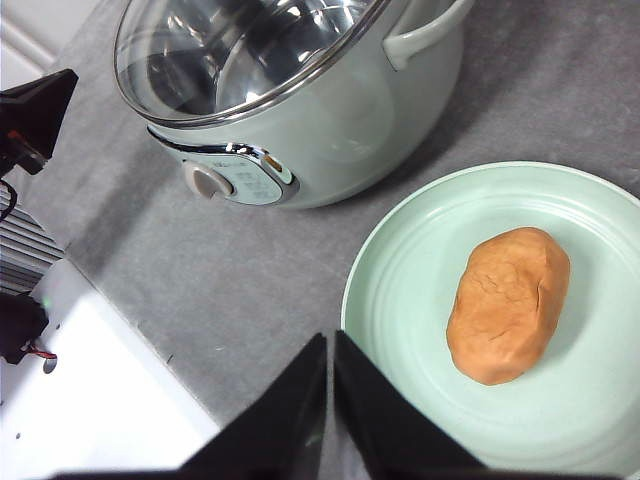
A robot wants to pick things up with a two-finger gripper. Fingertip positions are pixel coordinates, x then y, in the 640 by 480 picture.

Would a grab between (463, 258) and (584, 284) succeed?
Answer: Yes

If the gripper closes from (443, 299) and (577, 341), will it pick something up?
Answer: Yes

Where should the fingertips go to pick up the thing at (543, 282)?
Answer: [[446, 290], [581, 329]]

